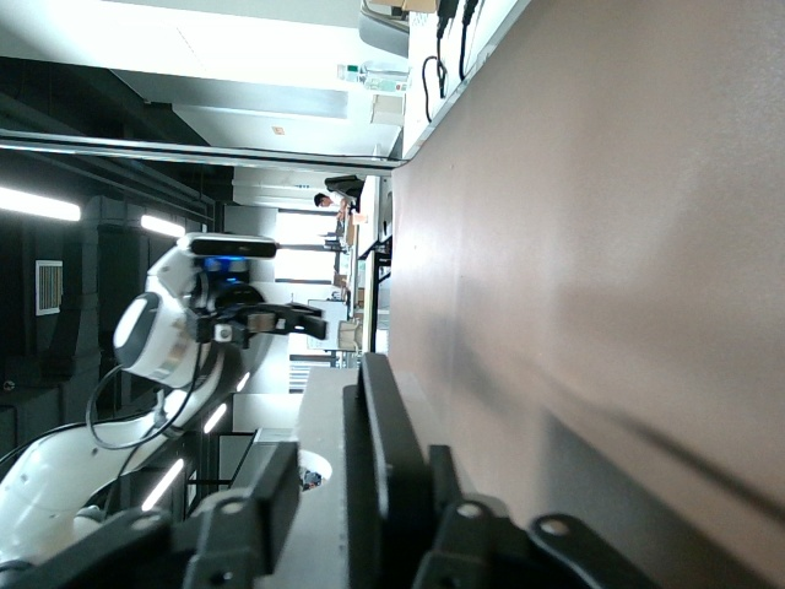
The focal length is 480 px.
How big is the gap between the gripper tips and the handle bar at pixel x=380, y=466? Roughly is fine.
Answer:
0.02 m
